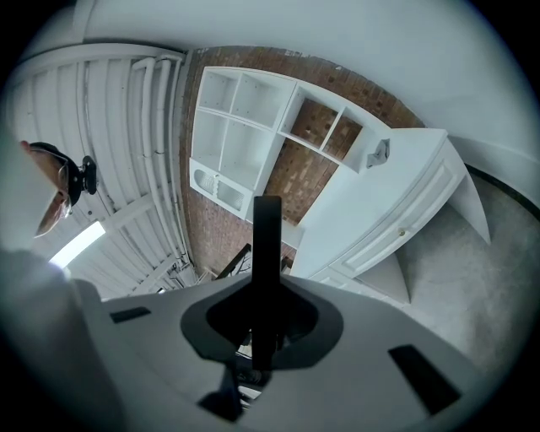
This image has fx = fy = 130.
Between the point at <239, 117> and the point at <213, 182>, the nearer to the camera turns out to be the point at <239, 117>.
Between the point at <286, 202> and the point at <213, 246>, the one closer to the camera is the point at <286, 202>.
From the camera's viewpoint, the closer of the point at <171, 255> and the point at <288, 234> is the point at <288, 234>.
In camera coordinates, the point at <161, 278> has a depth of 264.4 centimetres.
